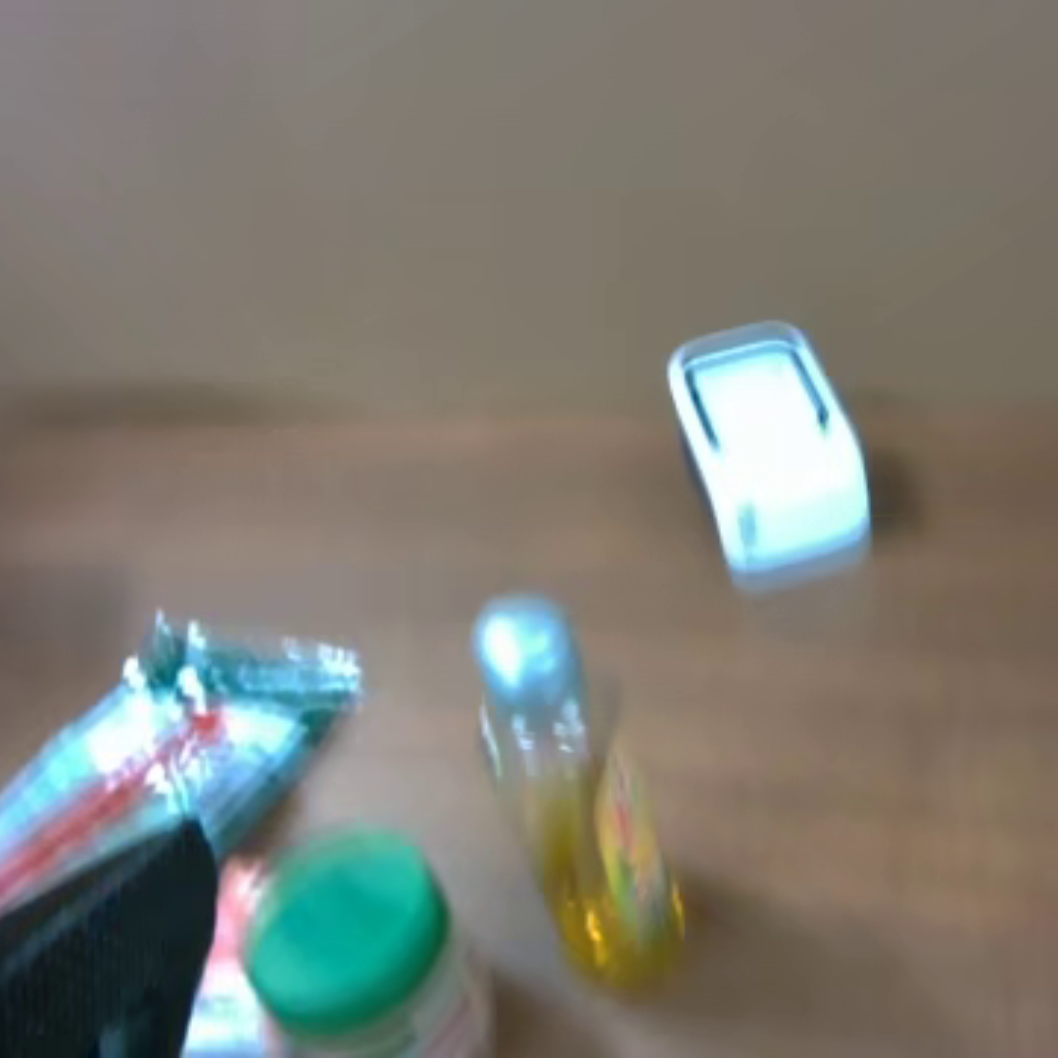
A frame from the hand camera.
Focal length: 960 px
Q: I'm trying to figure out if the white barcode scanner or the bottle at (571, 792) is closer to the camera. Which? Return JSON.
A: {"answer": "bottle"}
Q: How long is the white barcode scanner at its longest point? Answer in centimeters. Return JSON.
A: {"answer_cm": 16}
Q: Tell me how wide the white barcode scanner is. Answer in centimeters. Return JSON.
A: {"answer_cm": 9}
